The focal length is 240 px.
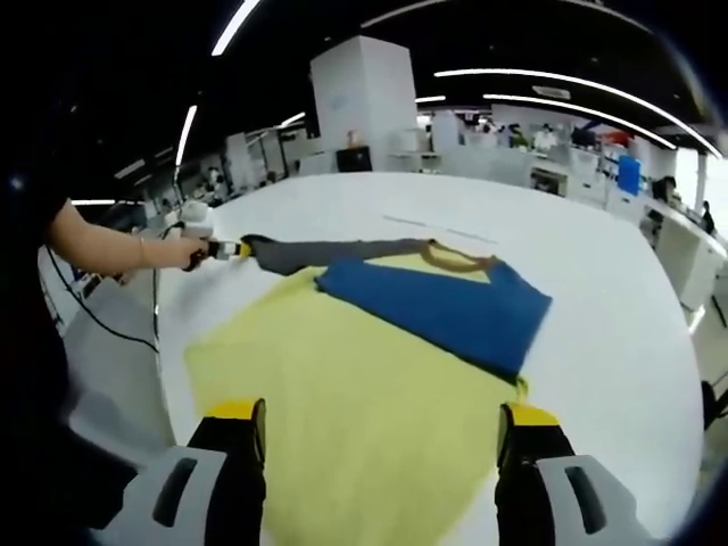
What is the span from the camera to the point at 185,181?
364.7cm

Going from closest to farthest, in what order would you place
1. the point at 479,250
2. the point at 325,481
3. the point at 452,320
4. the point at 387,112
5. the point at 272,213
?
the point at 325,481
the point at 452,320
the point at 479,250
the point at 272,213
the point at 387,112

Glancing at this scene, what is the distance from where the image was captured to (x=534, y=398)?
0.17 m

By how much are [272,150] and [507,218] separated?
609.8 cm

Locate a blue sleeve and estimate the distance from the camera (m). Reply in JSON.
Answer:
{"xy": [438, 307], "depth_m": 0.281}

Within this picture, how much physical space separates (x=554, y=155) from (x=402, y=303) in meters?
4.34

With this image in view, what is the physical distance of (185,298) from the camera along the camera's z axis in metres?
0.40

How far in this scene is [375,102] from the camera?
2.33 meters

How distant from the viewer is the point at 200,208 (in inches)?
14.19

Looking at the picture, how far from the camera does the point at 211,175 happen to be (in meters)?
4.03

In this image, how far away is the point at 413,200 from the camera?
67.8 cm

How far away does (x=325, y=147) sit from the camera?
297.3 cm

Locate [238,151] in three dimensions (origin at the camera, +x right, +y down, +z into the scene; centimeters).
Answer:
(-320.8, -330.1, 426.4)

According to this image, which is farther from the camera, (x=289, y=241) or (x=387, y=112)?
(x=387, y=112)

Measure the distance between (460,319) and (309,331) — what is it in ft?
0.58

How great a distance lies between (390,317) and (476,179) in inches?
35.93

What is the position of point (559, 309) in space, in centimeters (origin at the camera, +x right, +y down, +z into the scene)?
(23.4, 2.2, 24.4)

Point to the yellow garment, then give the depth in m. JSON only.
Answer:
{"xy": [353, 398], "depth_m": 0.200}

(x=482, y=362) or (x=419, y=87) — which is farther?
(x=419, y=87)
